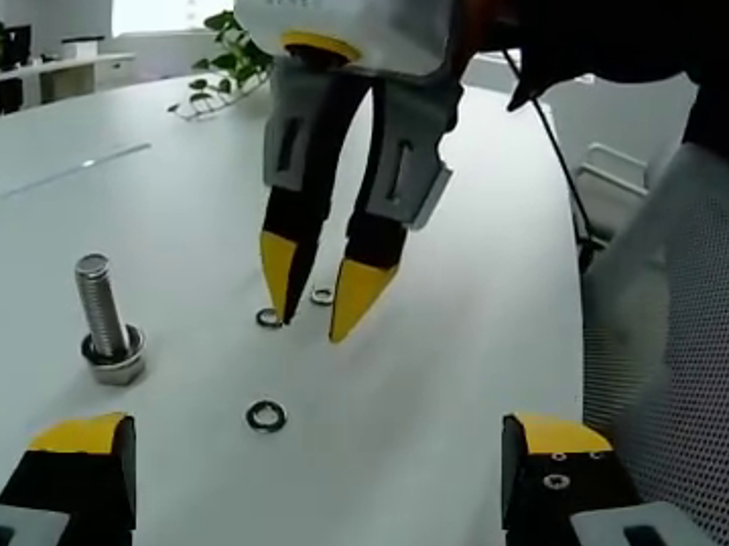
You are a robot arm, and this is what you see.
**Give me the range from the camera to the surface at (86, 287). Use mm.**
166 mm

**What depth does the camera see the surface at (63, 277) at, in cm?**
26.1 cm

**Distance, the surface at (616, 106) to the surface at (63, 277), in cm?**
247.4 cm

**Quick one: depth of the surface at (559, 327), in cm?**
29.1 cm

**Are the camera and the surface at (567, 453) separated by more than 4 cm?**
yep

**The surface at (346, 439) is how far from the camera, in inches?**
7.6 in

